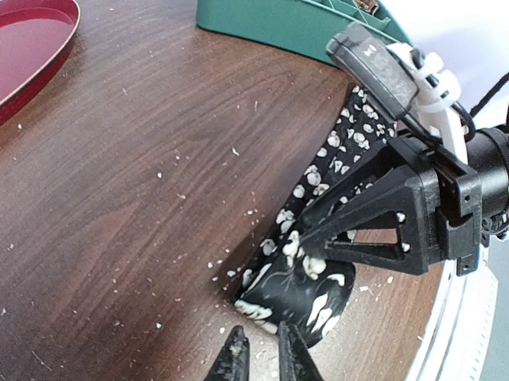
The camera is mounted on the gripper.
(1) how far is the fabric near [297, 289] off the gripper centerline, left or right? In inches, please.
Solution: Right by 0.8 inches
(2) How far does the TCP still need to travel forward to reach the level of the fabric near [297, 289]? In inches, please.
Solution: 2.0 inches
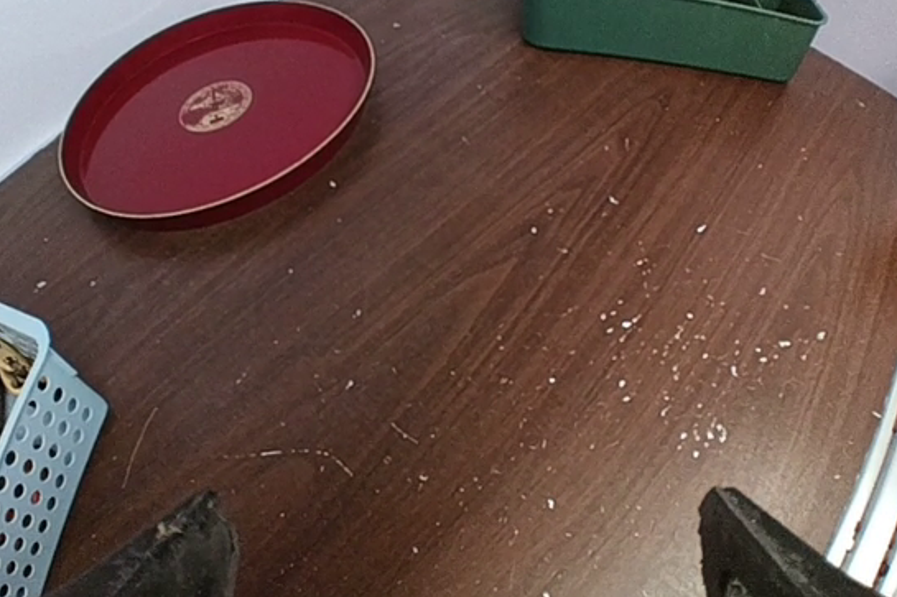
(3) how far is the basket near [55, 418] off the gripper centerline, left or right? In inches, please.
Solution: Left by 8.9 inches
(4) How far does the TCP still need to travel forward to reach the level of the basket near [55, 418]? In inches, please.
Solution: 4.3 inches
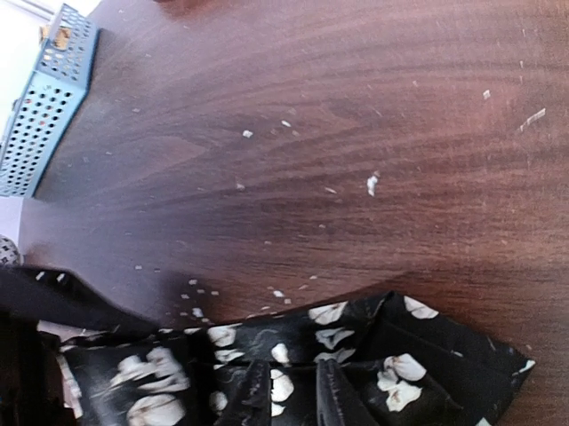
(5) how far is the light blue plastic basket near [46, 106] off the gripper centerline, left or right? In inches, please.
Solution: Left by 12.1 inches
(6) How far does the TCP still need to travel forward to reach the level of the light blue plastic basket near [46, 106]? In inches, please.
Solution: 9.7 inches
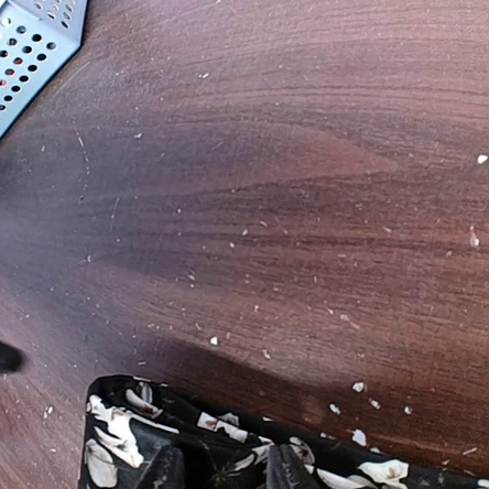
(7) how far is the fabric near [137, 415] off the gripper centerline, left or right? In inches, please.
Solution: Left by 1.0 inches
(8) How far does the TCP still need to travel forward to reach the level of the fabric near [137, 415]? In inches, please.
Solution: 0.5 inches
